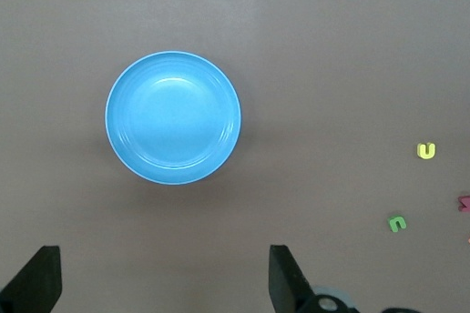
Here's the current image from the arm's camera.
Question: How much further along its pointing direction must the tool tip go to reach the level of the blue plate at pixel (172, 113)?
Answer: The blue plate at pixel (172, 113): 14.6 in.

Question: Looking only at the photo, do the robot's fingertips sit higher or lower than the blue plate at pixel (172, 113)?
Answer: The robot's fingertips are lower in the photo.

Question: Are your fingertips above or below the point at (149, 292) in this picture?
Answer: In the picture, the fingertips are above the point at (149, 292).

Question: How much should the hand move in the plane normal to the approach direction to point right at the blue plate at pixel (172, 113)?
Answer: It's 0.6 in left and 1.5 in up.

